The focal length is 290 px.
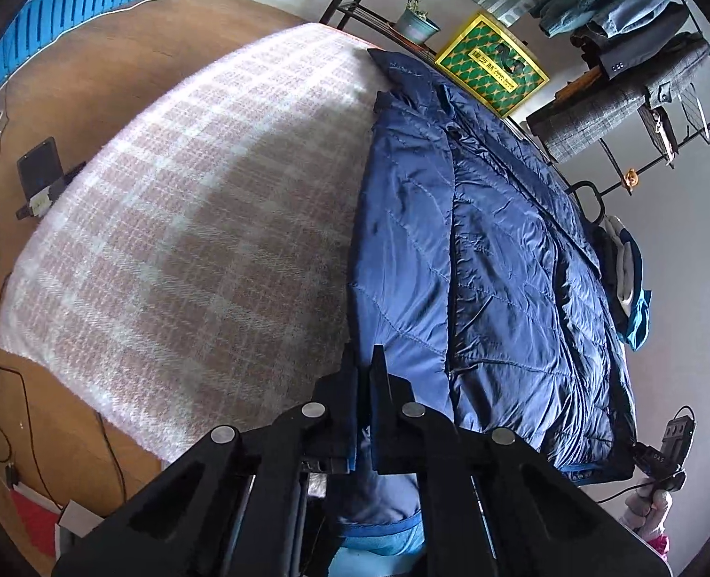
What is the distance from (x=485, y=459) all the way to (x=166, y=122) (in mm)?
294

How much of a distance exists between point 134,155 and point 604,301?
2.364 feet

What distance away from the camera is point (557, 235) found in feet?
1.207

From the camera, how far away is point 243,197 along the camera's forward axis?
0.185 metres

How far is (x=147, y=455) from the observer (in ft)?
0.343

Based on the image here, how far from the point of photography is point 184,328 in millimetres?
140

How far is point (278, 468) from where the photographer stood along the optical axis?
0.056 m

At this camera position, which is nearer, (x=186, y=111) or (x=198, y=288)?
(x=198, y=288)

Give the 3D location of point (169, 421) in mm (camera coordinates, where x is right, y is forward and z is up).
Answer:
(-98, 118, -71)

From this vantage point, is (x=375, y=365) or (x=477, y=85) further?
(x=477, y=85)

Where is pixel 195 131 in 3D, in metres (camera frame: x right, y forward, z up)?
(-0.133, 0.187, 0.128)

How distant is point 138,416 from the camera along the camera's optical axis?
11.1 cm

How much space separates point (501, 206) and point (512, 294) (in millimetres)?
125

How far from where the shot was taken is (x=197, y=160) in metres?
0.179

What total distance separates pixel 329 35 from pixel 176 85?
0.324 m

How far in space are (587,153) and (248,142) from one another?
179.8 cm

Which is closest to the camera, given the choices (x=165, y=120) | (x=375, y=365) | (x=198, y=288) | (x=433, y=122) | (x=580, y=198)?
(x=375, y=365)

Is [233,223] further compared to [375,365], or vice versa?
[233,223]

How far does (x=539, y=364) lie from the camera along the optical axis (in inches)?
7.93

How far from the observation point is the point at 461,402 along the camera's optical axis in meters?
0.175

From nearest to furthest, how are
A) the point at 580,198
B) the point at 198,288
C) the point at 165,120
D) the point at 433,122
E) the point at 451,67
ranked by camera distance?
the point at 198,288
the point at 165,120
the point at 433,122
the point at 451,67
the point at 580,198

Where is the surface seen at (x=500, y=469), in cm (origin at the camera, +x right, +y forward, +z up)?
(3.4, 5.3, -4.4)

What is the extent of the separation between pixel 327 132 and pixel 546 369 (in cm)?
29.3
